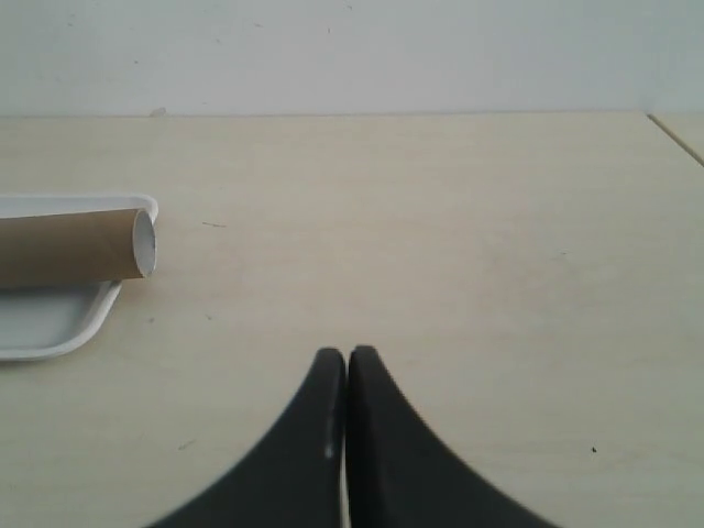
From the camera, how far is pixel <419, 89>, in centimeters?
It's 67.0 centimeters away.
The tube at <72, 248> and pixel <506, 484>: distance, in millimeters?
About 306 millimeters.
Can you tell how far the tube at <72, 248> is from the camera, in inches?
14.5 inches from the camera.
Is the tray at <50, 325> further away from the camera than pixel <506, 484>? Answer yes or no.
Yes
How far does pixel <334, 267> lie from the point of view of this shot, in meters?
0.430 meters from the camera.
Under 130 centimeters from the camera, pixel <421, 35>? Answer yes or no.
Yes
